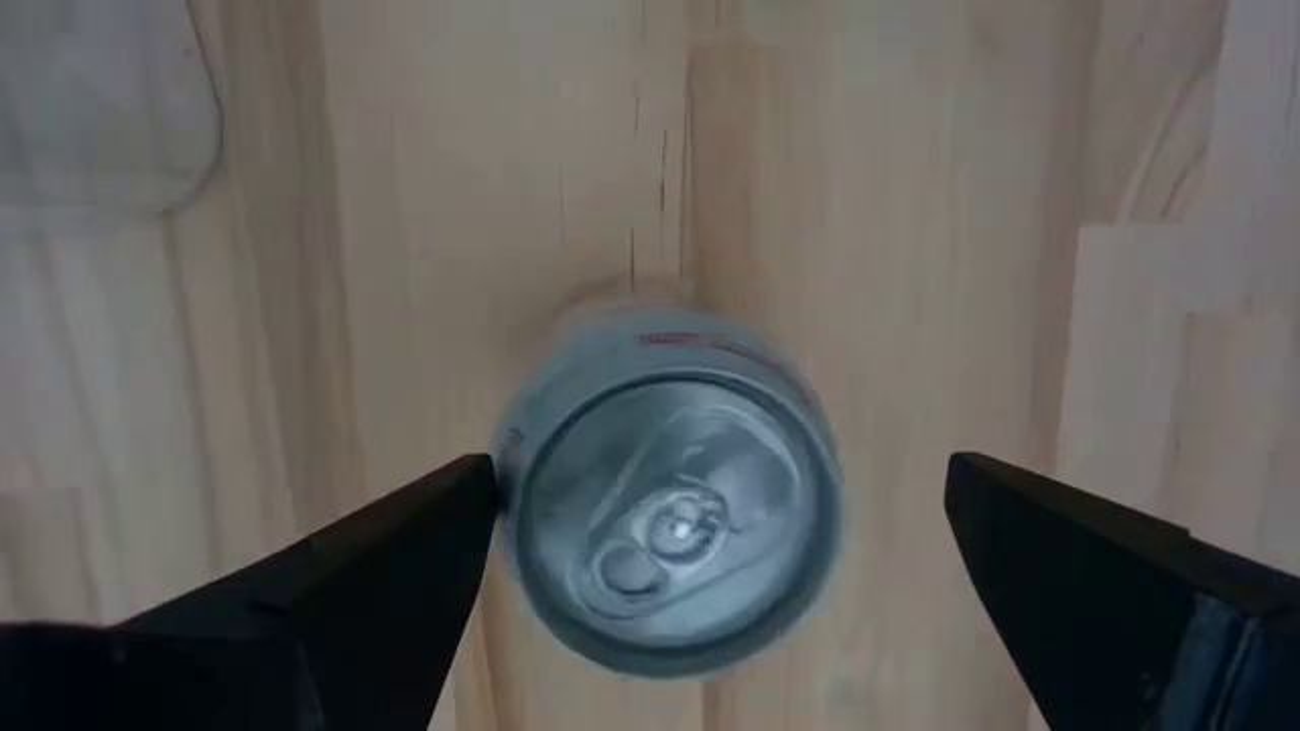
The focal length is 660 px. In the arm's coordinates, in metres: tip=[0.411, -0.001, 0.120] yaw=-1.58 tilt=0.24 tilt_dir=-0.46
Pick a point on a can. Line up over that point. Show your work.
Can: pixel (665, 447)
Going straight down, the gripper lands at: (715, 487)
Offset right in the image ≈ -0.009 m
Offset up in the image ≈ 0.008 m
Image right, in the arm's axes = (cos(yaw), sin(yaw)) = (cos(-1.58), sin(-1.58)) = (-0.009, -1.000)
Image up, in the arm's axes = (-sin(yaw), cos(yaw)) = (1.000, -0.009)
Move = offset right × image right + offset up × image up = -0.009 × (-0.009, -1.000) + 0.008 × (1.000, -0.009) = (0.008, 0.009) m
Goal = tip + move = (0.411, -0.001) + (0.008, 0.009) = (0.419, 0.008) m
Length of the move = √(0.008² + 0.009²) = 0.012 m
Lined up to begin with (within 0.02 m)? 0.012 < 0.02, so yes
